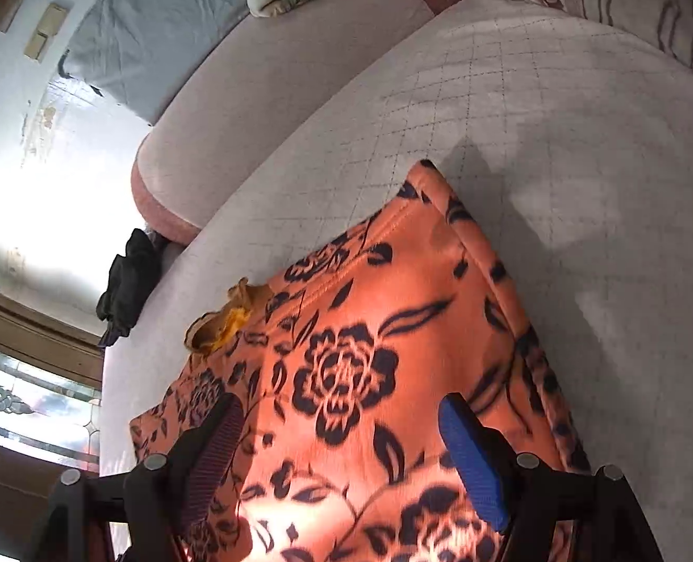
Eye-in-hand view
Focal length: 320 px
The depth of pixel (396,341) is 174 millimetres.
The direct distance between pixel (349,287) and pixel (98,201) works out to 1016 millimetres.
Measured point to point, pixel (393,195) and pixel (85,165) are 960 millimetres apart.
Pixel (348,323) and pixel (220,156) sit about 484 millimetres from each other.
